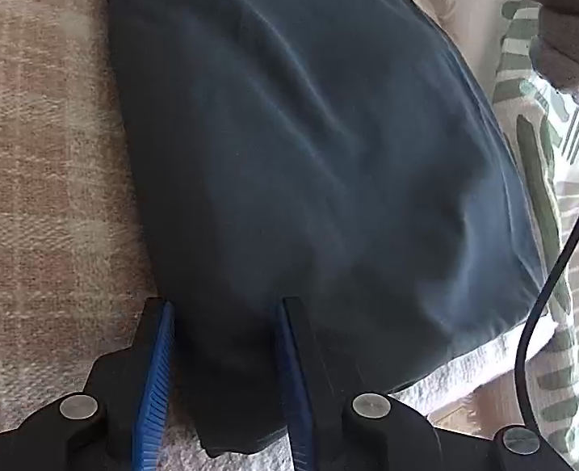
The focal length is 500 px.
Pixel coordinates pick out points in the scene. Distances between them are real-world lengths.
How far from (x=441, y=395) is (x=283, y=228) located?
0.16 metres

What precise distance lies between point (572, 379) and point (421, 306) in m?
0.45

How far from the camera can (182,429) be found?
129 millimetres

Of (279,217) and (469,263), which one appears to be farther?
(469,263)

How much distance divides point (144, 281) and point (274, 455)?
71 millimetres

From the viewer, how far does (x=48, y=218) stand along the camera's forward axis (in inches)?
4.71

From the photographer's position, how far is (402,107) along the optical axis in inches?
8.41

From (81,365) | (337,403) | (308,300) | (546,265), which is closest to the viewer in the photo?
(337,403)

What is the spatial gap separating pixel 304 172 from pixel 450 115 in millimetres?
117

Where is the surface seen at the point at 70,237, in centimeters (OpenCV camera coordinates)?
(-5.8, 0.1, 12.3)

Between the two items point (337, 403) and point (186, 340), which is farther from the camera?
point (186, 340)

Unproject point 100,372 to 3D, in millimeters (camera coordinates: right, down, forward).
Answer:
(-36, 28, 90)

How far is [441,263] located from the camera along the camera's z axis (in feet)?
0.61

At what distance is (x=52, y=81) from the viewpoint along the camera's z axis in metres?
0.13

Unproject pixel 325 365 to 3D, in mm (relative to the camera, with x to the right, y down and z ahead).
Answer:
(8, 26, 97)

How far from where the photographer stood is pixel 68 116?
13.4cm

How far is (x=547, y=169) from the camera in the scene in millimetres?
541

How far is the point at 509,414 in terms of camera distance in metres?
0.50

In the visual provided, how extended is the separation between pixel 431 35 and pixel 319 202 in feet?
0.55

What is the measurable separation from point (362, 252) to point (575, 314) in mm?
854

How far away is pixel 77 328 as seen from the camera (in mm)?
116

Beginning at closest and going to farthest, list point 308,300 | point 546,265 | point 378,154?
point 308,300 < point 378,154 < point 546,265
